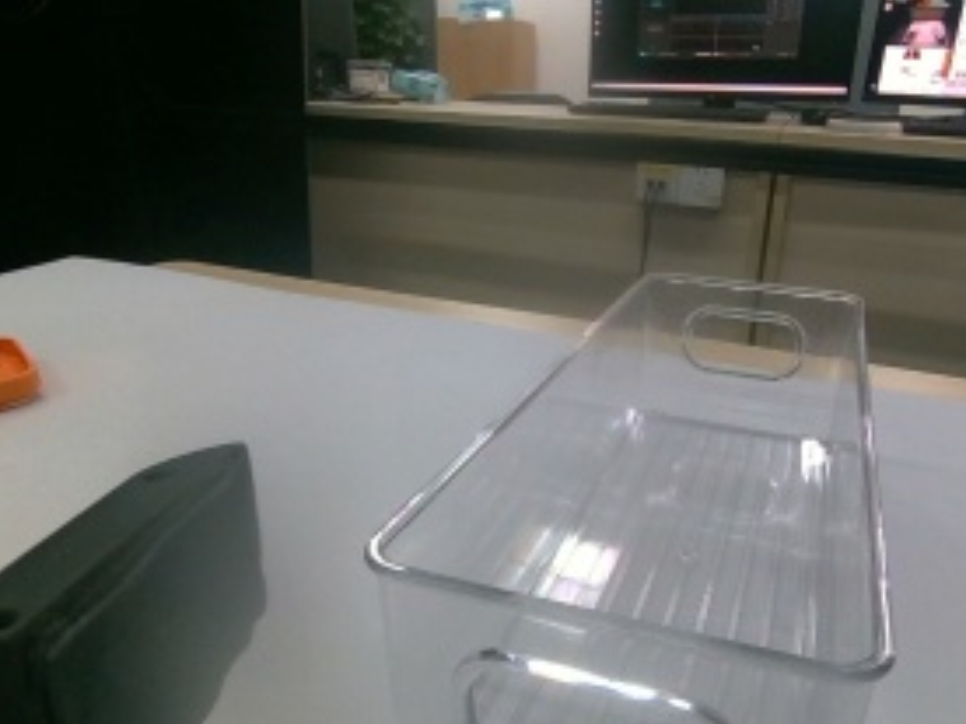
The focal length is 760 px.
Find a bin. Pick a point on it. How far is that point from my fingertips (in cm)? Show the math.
Where the fingertips would meet: at (622, 459), depth ≈ 11.2 cm
Bin: at (663, 522), depth ≈ 30.0 cm
Forward = object depth - fingertip depth = 30.0 - 11.2 = 18.8 cm
Right of the fingertips ≈ 3.1 cm
Down from the fingertips ≈ 3.6 cm
Total distance = √(forward² + right² + down²) = √(18.8² + 3.1² + 3.6²) = 19.4 cm
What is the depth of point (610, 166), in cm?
153.6
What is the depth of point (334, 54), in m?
2.14
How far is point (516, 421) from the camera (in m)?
0.22
